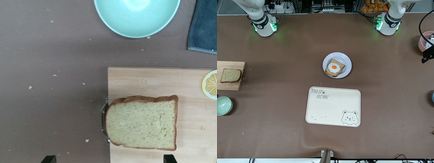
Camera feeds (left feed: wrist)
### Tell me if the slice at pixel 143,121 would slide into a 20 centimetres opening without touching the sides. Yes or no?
Yes.

